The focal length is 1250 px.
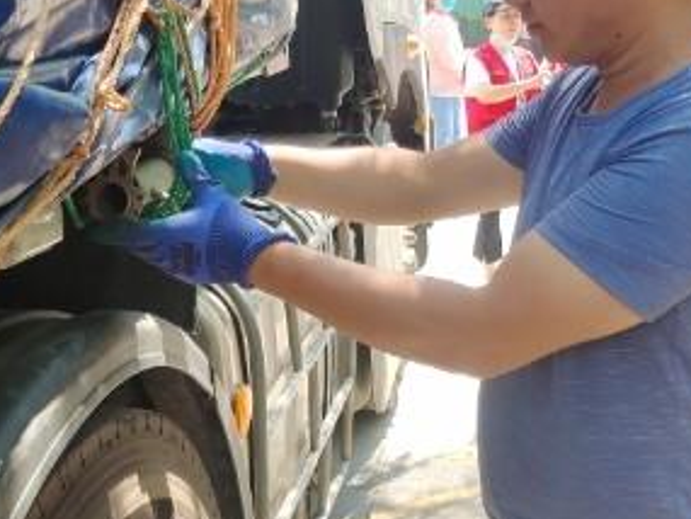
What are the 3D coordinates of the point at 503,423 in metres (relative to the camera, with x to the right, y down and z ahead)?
(0.21, 0.22, 1.70)

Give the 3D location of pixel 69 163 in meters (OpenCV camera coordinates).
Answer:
(-0.28, -0.10, 1.27)

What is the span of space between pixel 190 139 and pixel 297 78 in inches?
80.6

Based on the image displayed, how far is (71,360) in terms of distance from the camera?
56.2 inches

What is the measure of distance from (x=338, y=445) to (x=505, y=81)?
155 inches

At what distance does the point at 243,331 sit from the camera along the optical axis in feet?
7.38

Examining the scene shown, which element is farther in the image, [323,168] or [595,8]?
[323,168]

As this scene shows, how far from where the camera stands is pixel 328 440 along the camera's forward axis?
3.19 metres

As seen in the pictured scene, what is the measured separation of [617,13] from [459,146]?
568 mm

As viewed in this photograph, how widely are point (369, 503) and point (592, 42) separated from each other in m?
2.76

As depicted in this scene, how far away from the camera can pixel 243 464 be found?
201cm

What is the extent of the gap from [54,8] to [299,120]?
2.57 m

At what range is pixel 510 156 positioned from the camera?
2014mm

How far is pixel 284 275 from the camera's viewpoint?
5.29ft

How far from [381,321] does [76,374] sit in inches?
15.2

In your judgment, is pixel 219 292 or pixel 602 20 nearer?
pixel 602 20

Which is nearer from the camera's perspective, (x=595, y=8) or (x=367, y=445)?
(x=595, y=8)

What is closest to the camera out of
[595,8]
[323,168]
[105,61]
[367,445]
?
[105,61]

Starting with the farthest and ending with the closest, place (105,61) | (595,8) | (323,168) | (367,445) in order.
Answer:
(367,445), (323,168), (595,8), (105,61)

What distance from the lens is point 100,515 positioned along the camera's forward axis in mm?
1431

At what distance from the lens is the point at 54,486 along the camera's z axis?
4.46 ft

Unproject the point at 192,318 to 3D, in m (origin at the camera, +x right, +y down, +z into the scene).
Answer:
(-0.24, 0.09, 1.92)

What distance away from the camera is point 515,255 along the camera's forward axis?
4.85ft
